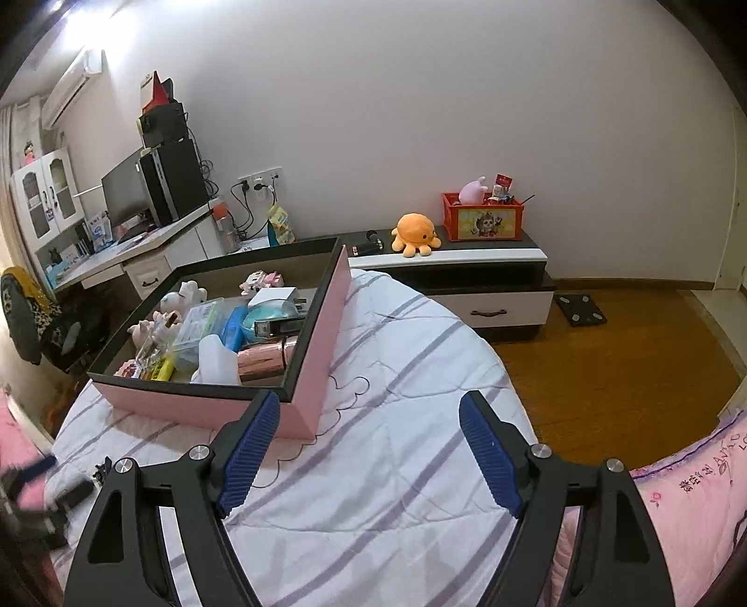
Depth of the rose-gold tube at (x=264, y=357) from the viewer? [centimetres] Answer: approximately 21.6 cm
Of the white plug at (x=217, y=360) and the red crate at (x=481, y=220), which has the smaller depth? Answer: the white plug
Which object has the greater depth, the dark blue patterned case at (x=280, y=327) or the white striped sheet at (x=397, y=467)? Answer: the dark blue patterned case
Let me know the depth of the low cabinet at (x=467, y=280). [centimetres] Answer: approximately 106.8 cm
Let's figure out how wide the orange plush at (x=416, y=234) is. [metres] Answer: approximately 0.171 m
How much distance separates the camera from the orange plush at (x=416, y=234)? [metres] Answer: approximately 1.038 m
